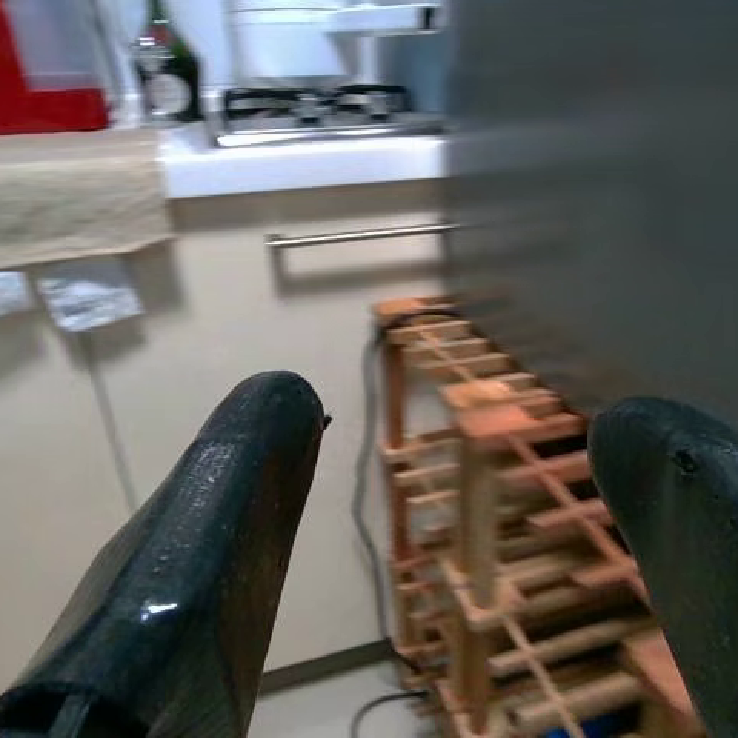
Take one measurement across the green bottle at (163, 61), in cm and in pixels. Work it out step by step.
Actual size ≈ 8.9 cm
Edges: (136, 62), (197, 60)
Apparent size = √((197 − 136)² + (62 − 60)²) = 61 px
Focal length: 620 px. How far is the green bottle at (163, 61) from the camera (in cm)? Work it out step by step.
Depth = focal length × actual size ÷ apparent size = 620 × 8.9 ÷ 61 = 90.5 cm
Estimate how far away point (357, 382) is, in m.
0.739
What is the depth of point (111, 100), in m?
0.938
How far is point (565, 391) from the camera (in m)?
0.484
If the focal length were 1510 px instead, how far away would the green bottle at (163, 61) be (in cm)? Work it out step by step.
Depth = focal length × actual size ÷ apparent size = 1510 × 8.9 ÷ 61 = 220.3 cm
